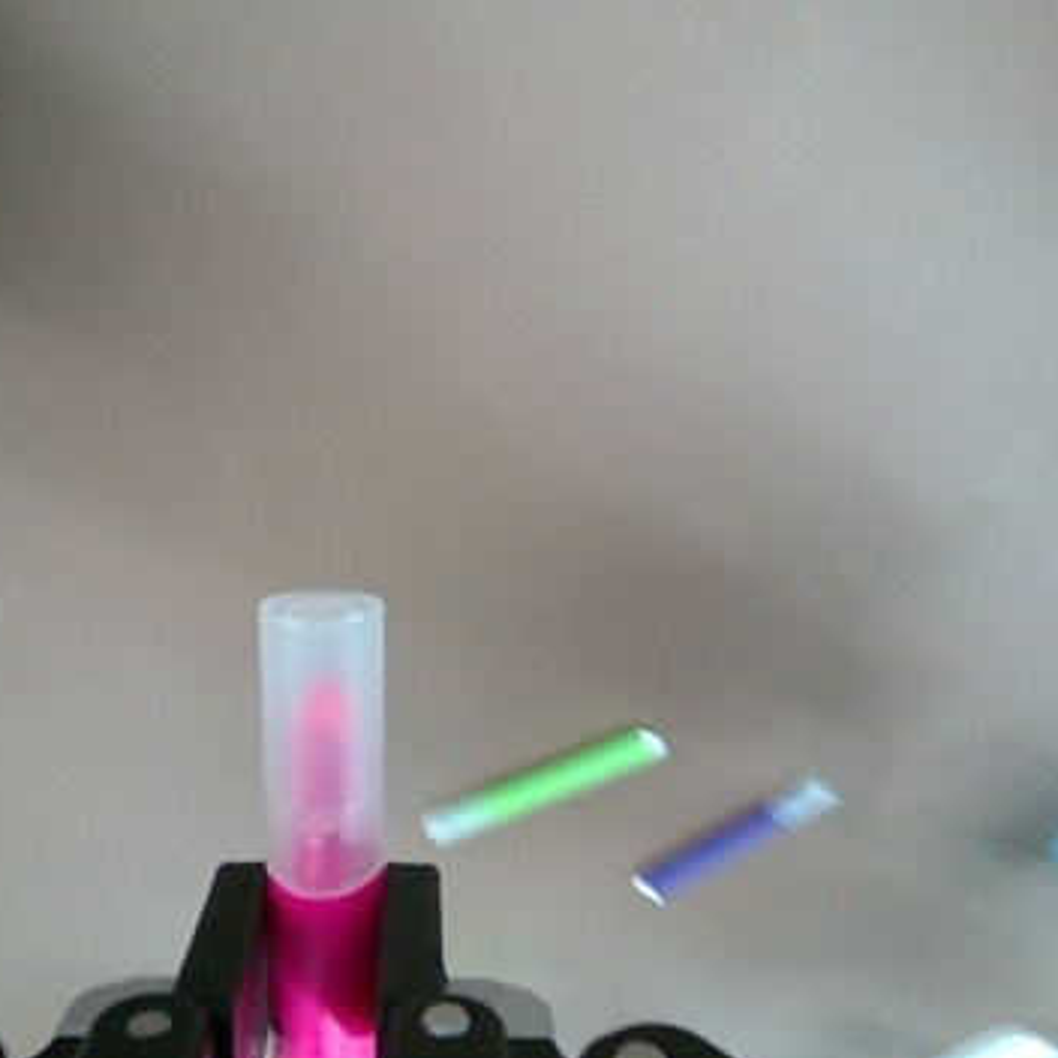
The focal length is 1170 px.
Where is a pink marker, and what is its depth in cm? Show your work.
Location: (317, 635)
Endpoints: (269, 895), (380, 895)
Size in the image = 380 - 269 = 111 px
True size ≈ 1.4 cm
Depth = focal length × true size / size in the image = 1170 × 1.4 / 111 = 14.8 cm
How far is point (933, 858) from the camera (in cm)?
91.1
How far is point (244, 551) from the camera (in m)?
0.484
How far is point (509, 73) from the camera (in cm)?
36.4
